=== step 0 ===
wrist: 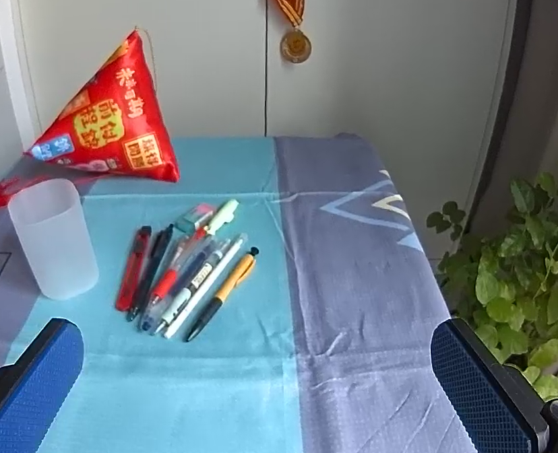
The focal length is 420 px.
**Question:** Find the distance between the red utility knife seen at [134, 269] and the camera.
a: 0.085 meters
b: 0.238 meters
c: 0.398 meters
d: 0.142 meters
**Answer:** c

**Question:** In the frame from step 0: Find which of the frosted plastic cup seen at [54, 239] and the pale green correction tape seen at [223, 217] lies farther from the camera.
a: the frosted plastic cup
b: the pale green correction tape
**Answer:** b

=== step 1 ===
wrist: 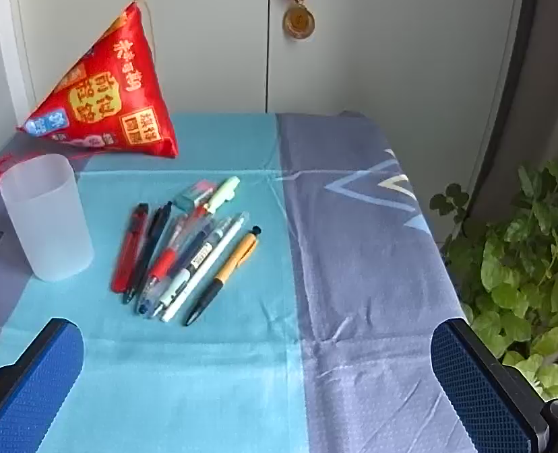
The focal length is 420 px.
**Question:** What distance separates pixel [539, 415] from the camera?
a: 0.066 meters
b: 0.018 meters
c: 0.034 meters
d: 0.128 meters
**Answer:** a

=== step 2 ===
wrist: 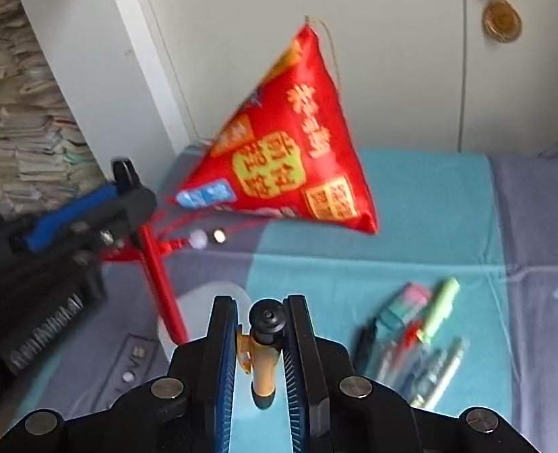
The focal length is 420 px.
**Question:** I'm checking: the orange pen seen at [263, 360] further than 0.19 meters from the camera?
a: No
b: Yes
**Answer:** a

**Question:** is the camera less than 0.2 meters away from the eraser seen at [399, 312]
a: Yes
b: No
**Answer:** b

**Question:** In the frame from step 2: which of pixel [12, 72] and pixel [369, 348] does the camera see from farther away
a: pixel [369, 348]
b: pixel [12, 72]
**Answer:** b

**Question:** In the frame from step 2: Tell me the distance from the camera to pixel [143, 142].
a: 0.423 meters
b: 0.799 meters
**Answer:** b

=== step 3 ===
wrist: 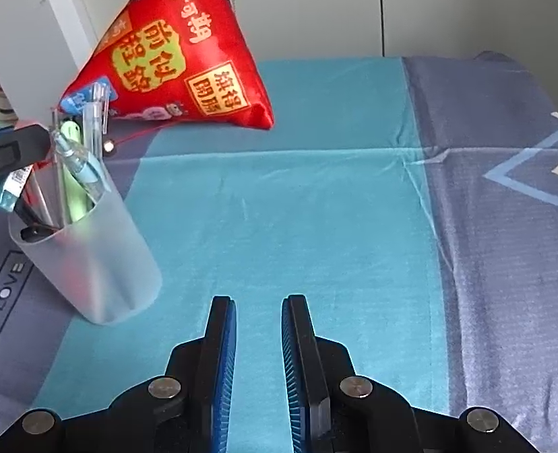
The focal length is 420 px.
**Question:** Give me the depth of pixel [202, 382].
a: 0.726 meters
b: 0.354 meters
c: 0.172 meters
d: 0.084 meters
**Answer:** d

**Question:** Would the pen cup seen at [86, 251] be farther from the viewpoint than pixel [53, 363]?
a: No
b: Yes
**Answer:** a

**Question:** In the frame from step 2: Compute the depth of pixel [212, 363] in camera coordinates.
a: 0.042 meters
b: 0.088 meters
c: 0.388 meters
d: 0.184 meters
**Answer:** b

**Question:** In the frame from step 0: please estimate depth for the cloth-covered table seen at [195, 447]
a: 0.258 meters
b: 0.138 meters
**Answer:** a

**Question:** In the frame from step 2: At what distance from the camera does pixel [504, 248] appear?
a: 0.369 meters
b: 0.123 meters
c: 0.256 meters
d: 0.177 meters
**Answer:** a

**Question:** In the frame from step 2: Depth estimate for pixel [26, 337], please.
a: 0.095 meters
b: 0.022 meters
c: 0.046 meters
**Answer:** a

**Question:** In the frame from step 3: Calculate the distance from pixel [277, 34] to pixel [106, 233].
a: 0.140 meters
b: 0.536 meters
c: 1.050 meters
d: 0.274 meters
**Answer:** b

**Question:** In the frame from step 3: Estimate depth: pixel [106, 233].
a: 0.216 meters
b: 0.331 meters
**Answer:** a

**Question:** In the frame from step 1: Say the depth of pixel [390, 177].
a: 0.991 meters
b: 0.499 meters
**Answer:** b

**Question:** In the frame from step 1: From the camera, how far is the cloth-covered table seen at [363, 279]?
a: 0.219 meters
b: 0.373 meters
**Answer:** b

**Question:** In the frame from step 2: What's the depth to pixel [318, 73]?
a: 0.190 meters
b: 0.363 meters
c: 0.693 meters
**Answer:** b

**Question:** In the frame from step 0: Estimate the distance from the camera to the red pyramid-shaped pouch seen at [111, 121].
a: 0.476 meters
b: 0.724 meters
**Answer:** a

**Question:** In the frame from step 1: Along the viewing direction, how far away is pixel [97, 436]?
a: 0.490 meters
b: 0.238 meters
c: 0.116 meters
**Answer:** b

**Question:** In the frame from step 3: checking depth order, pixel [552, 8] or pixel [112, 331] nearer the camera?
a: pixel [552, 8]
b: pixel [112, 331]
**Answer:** b

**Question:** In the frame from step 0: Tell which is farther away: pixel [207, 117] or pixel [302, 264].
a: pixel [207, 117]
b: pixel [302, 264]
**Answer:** a

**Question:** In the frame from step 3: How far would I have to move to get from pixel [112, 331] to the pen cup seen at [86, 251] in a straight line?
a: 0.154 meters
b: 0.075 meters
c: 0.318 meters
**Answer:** b

